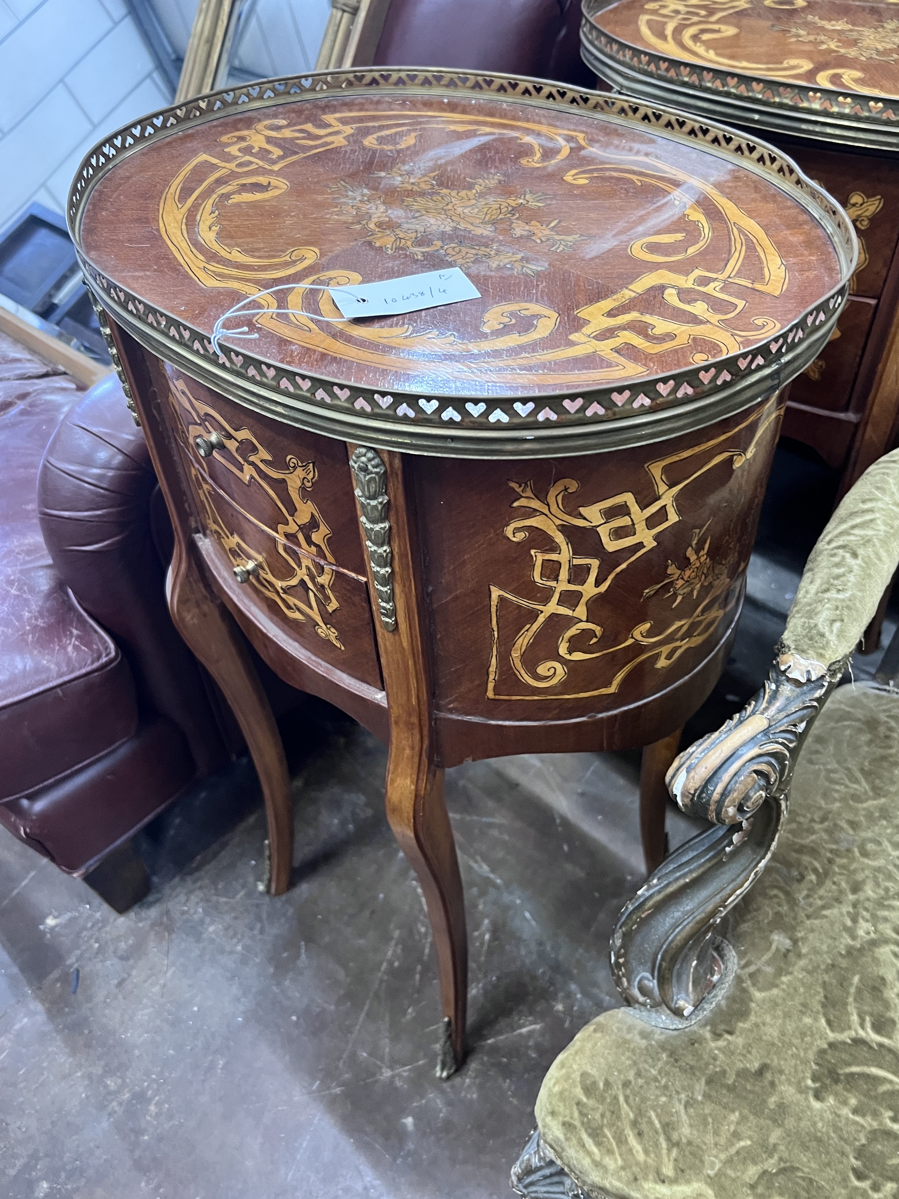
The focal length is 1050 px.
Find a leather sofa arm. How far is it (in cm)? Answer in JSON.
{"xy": [120, 555], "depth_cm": 100.2}
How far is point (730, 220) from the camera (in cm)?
76.5
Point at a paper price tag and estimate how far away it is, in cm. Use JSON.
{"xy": [404, 294], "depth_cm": 68.9}
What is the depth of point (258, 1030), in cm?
113.8
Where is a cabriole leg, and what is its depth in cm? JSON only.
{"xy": [411, 729], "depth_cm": 77.6}
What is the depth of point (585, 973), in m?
1.170
